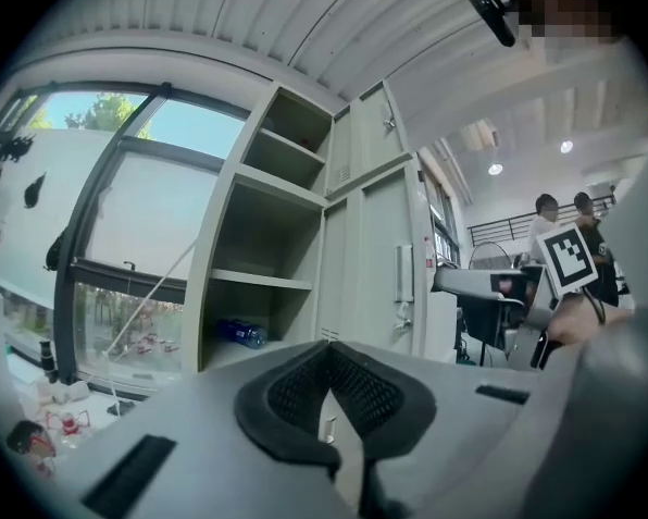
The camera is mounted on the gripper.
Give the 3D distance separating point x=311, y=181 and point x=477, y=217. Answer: Point x=477, y=217 lies at a distance from point x=311, y=181 of about 7065 millimetres.
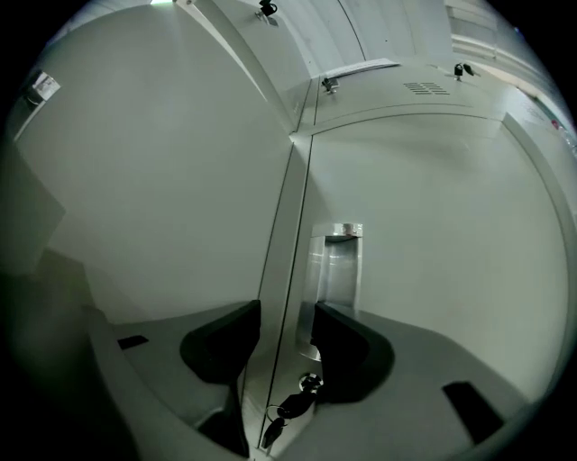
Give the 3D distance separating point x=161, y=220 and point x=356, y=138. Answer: Point x=356, y=138 lies at a distance from point x=161, y=220 of about 193 millimetres.
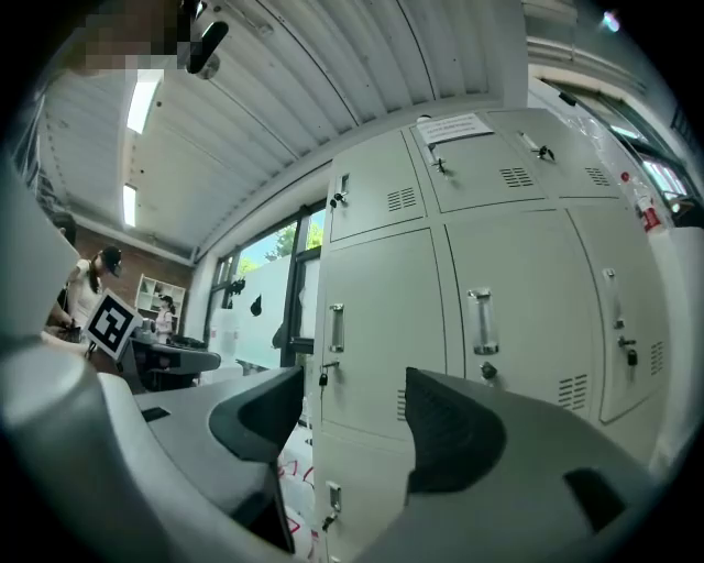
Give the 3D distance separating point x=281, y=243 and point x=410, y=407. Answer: Point x=410, y=407 lies at a distance from point x=281, y=243 of about 2209 millimetres.
